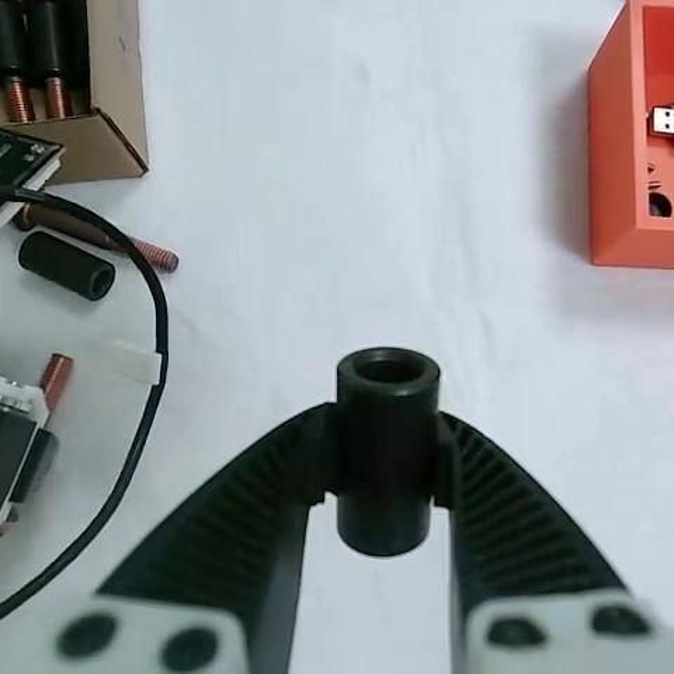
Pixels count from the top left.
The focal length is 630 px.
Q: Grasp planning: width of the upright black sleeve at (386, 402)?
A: 2.1cm
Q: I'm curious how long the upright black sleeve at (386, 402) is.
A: 4.6cm
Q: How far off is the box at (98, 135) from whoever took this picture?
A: 25.5cm
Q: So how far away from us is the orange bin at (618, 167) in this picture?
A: 26.5cm
